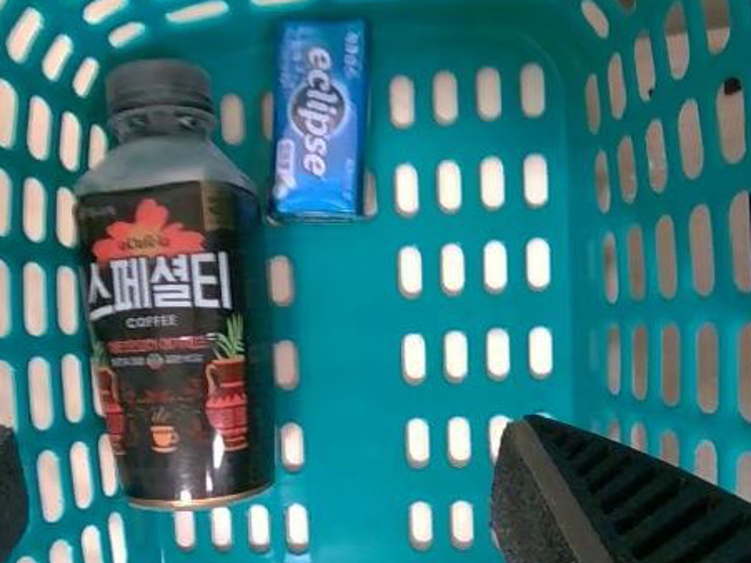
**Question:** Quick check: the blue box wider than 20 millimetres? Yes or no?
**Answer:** Yes.

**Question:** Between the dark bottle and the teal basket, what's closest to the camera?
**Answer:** The dark bottle.

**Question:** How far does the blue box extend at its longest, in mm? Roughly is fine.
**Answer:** About 78 millimetres.

